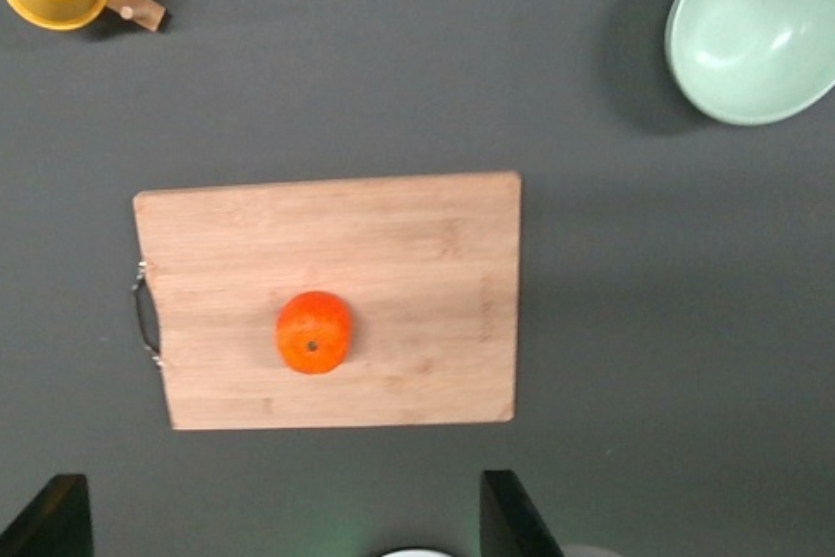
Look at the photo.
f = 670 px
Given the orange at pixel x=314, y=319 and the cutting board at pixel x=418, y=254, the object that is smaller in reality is the orange.
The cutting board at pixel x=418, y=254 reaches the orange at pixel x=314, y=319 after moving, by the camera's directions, 3.5 in to the left, 2.2 in down and 1.1 in back.
